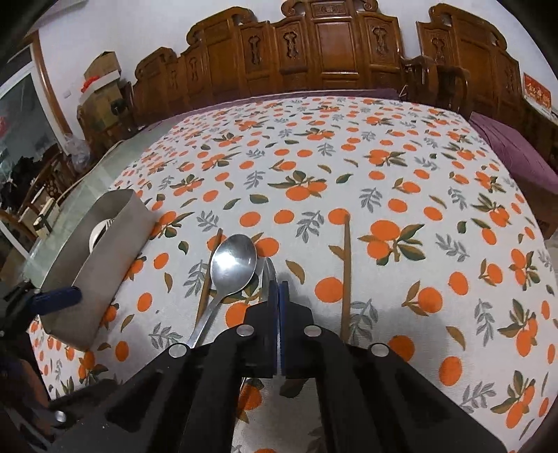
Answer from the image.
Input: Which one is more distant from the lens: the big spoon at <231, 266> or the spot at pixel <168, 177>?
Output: That's the spot at pixel <168, 177>.
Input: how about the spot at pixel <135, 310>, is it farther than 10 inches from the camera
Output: no
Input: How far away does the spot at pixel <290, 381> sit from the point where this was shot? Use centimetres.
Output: Close to 11.3 centimetres.
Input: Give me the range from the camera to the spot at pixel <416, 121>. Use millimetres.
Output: I'd say 309 millimetres.
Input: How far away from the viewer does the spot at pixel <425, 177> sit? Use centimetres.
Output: I'd say 20.4 centimetres.
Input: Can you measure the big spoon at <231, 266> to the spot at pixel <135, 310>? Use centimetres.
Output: Close to 11.4 centimetres.
